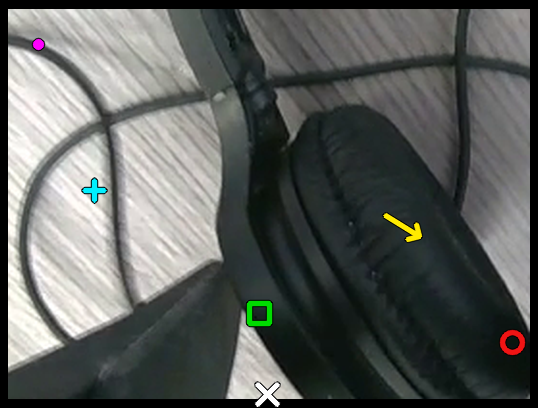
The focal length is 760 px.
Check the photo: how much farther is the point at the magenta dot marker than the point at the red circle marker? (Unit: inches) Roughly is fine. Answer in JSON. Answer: {"result_in": 2}
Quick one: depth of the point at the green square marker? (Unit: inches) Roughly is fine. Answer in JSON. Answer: {"result_in": 5}
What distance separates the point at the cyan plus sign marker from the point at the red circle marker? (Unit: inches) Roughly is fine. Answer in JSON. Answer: {"result_in": 4}
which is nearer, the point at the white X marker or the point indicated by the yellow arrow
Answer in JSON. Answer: {"result": "point indicated by the yellow arrow"}
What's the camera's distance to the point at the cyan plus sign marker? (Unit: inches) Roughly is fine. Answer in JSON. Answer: {"result_in": 7}
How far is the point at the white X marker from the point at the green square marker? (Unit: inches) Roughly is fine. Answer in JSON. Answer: {"result_in": 4}
